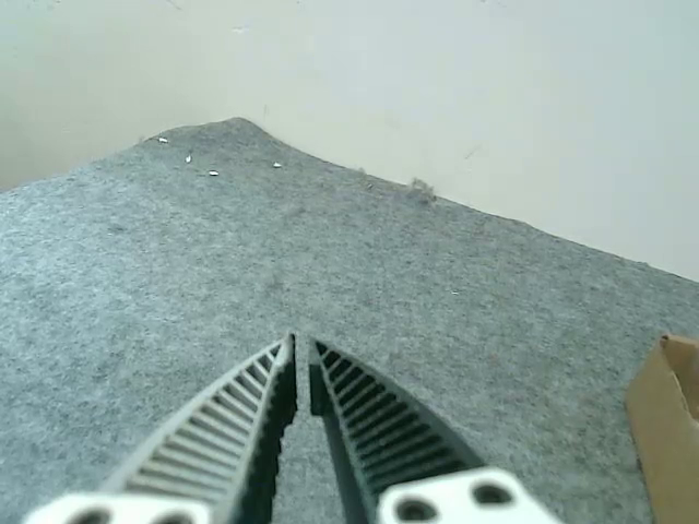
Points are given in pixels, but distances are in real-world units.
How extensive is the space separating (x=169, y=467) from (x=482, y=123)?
49.7 cm

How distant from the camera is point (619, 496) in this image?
0.30 metres

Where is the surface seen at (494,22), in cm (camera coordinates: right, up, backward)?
(13.6, 22.6, -45.9)

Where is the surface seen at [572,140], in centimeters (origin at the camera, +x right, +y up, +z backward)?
(21.9, 12.2, -48.0)

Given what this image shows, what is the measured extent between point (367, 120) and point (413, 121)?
5.8 cm

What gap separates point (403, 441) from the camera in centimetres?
8.9

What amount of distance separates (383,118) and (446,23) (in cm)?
12.1

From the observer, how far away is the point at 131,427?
0.940 ft

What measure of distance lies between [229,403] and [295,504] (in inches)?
7.52

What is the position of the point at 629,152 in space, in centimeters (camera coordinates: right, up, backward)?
(26.2, 10.5, -45.9)

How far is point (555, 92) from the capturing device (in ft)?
1.52

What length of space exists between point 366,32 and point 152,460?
1.690 feet

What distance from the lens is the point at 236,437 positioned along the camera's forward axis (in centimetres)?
9.1

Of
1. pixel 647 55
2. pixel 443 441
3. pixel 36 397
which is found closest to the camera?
pixel 443 441

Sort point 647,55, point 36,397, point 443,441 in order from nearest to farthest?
1. point 443,441
2. point 36,397
3. point 647,55

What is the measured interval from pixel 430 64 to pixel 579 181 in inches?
7.52

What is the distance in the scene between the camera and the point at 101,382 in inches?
12.06

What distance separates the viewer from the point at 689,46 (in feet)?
1.31

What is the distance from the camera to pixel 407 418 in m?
0.09

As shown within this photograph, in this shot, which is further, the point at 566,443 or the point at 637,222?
the point at 637,222

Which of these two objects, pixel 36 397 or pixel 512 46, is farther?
pixel 512 46

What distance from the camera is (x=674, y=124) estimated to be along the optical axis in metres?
0.43

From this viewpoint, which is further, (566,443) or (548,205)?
(548,205)
